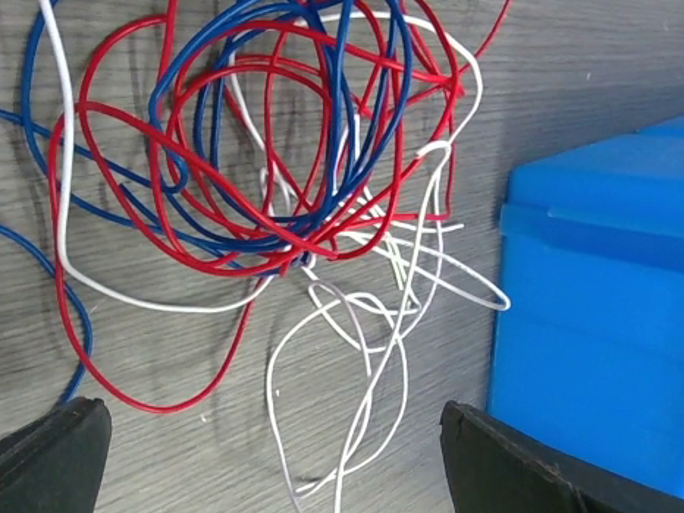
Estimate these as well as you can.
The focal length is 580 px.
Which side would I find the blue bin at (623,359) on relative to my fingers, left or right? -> right
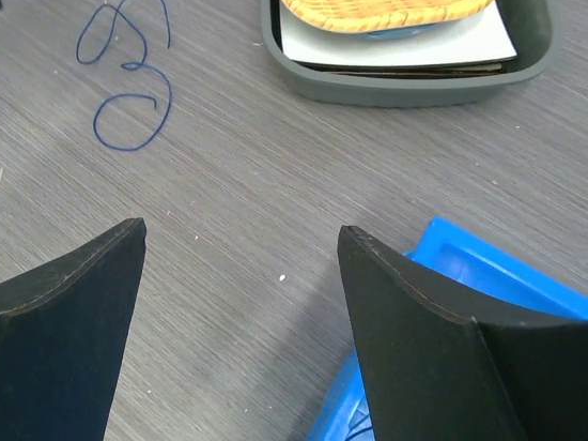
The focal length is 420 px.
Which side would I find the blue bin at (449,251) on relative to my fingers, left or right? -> right
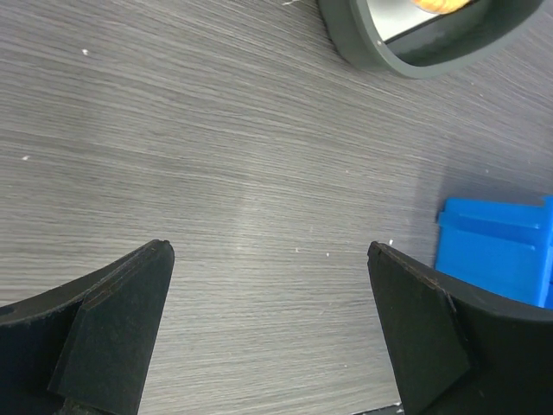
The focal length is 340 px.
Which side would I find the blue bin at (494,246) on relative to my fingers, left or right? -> right
